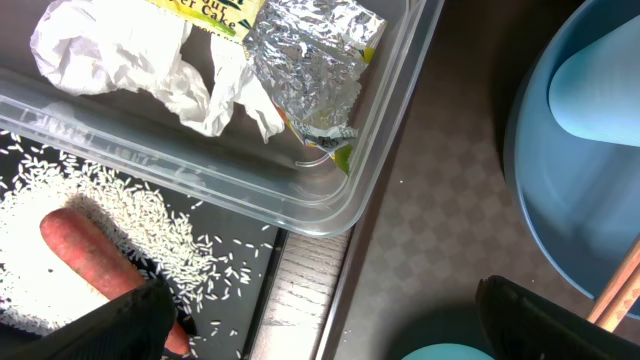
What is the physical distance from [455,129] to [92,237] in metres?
0.258

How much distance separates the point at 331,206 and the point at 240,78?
3.64 inches

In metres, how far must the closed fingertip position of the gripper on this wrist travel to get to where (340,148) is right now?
0.078

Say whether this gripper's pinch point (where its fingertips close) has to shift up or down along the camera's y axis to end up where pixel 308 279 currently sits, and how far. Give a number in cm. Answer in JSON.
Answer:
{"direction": "down", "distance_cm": 3.8}

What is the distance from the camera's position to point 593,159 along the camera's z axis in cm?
21.5

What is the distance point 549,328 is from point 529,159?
0.177 m

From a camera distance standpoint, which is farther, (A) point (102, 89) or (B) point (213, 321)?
(B) point (213, 321)

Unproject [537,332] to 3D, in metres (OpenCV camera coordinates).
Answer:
(0.048, 0.034, 0.071)

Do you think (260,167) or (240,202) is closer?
(240,202)

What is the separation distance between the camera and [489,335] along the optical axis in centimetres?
9.2

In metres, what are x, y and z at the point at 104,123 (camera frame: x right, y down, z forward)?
(-0.149, -0.039, 0.220)

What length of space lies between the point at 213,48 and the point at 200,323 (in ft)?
0.639

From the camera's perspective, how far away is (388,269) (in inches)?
9.13

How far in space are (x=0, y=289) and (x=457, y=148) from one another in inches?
13.95

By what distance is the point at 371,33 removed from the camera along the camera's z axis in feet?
0.535

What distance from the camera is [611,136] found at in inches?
6.66

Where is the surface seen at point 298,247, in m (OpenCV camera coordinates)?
(-0.017, 0.048, 0.234)

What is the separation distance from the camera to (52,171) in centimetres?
23.3

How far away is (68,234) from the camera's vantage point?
0.213 meters

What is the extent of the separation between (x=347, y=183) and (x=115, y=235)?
190mm

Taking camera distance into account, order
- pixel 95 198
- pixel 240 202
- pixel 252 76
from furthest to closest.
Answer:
pixel 95 198 > pixel 252 76 > pixel 240 202

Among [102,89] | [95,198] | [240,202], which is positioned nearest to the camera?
[240,202]

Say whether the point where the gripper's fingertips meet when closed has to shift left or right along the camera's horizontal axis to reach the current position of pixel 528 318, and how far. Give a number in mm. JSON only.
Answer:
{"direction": "right", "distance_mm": 48}

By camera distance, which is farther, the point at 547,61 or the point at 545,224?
the point at 545,224

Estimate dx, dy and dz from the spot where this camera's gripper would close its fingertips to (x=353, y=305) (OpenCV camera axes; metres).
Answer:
(0.024, 0.057, 0.141)

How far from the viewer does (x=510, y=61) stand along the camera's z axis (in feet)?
0.697

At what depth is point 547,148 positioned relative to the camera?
214 mm
